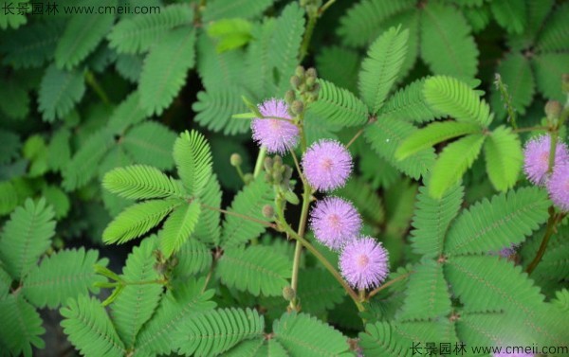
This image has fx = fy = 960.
(1) Sanity check: how long is the green leaflet at (137, 294) really in cm?
Solution: 4.4
(2) Give me the range from the camera to the green leaflet at (137, 294). Measure in cm.
Solution: 37.7
